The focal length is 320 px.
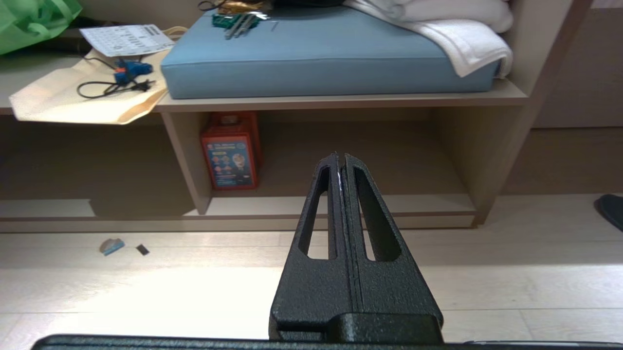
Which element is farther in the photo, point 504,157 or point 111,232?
point 111,232

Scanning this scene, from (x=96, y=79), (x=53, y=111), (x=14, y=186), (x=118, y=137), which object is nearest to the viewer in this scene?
(x=53, y=111)

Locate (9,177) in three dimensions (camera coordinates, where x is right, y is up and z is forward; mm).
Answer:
(-1015, -2, 1040)

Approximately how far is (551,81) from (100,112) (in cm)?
93.1

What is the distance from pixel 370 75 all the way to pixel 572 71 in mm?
980

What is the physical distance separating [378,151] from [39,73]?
101.1 cm

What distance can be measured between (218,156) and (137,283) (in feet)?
1.30

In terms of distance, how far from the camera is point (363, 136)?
1.18 meters

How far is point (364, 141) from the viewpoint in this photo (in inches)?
45.57

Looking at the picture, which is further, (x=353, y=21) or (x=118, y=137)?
(x=118, y=137)

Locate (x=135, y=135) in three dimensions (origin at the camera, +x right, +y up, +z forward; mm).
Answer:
(-687, 160, 1208)

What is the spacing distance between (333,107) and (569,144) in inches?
43.39

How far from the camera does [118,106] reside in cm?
65.8

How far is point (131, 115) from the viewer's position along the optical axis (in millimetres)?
638

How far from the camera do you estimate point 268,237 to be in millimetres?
935

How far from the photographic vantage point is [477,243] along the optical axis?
0.91 m

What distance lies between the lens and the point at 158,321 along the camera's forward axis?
75.0cm

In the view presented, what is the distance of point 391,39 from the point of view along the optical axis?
687 mm

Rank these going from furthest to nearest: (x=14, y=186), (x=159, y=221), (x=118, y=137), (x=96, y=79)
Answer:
(x=118, y=137)
(x=14, y=186)
(x=159, y=221)
(x=96, y=79)

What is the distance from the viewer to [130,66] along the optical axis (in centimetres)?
78.2

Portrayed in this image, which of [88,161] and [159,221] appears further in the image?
[88,161]

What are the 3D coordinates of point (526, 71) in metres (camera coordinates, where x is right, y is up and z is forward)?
(0.459, 0.228, 0.678)

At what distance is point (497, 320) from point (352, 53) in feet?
2.28
